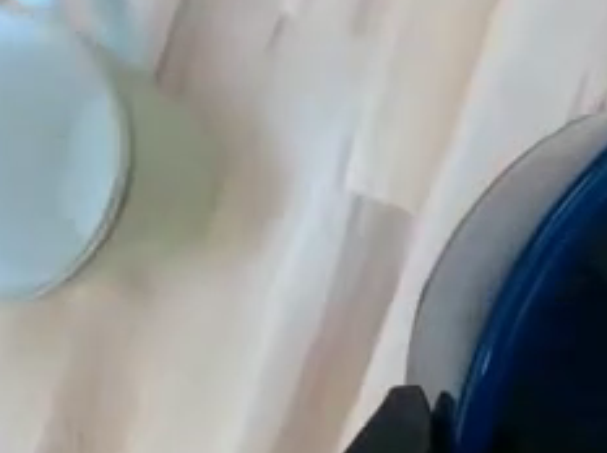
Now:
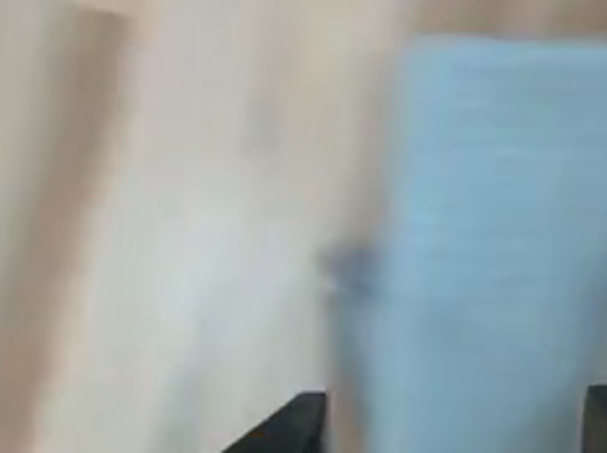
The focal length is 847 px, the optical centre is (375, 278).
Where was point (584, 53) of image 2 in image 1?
out of view
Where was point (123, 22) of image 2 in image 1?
[399, 215]
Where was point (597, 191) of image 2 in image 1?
out of view
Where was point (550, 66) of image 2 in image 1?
out of view
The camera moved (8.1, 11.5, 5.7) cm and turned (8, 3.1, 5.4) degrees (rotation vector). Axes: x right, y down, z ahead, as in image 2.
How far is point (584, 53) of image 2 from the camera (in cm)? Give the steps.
In image 1: out of view, so can't triangulate
Depth ~ 25.9 cm
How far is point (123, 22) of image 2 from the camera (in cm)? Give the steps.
In image 1: (399, 215)
Lens distortion: small
Without the rotation = (399, 215) rotated by (-8, -3.1, -5.4) degrees = (353, 333)
Parallax in y = 333 - 22 = 311 px
Pixels from centre = 333 - 278 = 55 px
Depth = (focal length * move down - pixels from centre * move ahead) / parallax = (847 * 11.5 - 55 * 5.7) / 311 = (9740.5 - 313.5) / 311 = 9427 / 311 = 30.3 cm
